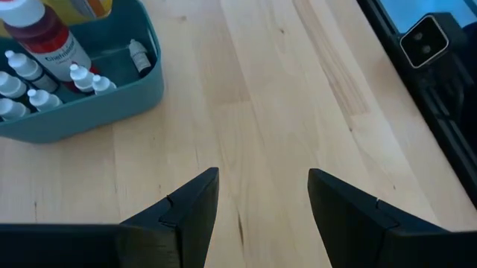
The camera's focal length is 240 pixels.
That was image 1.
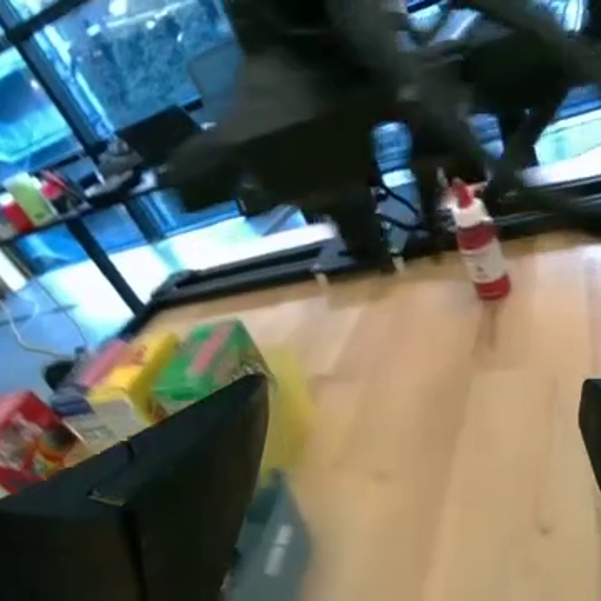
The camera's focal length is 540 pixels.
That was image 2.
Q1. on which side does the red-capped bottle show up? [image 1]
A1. Left.

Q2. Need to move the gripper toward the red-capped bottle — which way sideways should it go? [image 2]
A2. Right.

